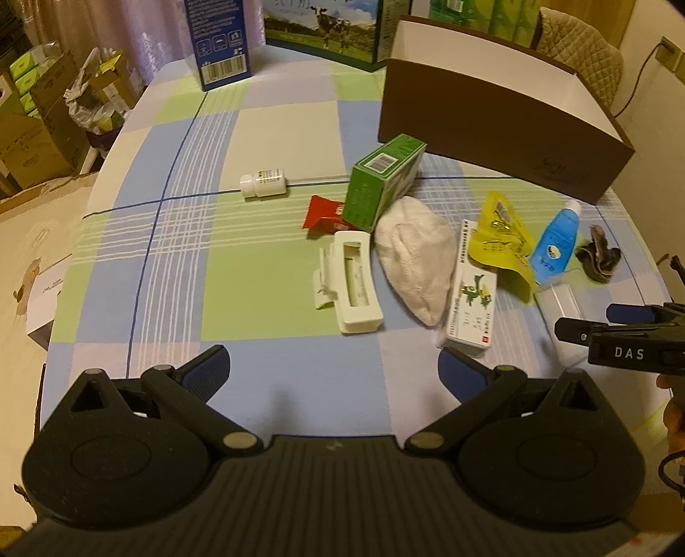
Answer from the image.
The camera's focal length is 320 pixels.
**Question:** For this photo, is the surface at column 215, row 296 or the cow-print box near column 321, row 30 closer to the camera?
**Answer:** the surface at column 215, row 296

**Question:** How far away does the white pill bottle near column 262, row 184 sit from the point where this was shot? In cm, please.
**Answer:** about 31.6 cm

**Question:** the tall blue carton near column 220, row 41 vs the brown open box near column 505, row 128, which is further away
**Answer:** the tall blue carton

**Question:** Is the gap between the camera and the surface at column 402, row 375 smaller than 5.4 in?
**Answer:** no

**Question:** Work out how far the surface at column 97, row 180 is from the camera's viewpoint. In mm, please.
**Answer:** about 350 mm

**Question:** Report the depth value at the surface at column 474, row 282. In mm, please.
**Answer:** about 251 mm

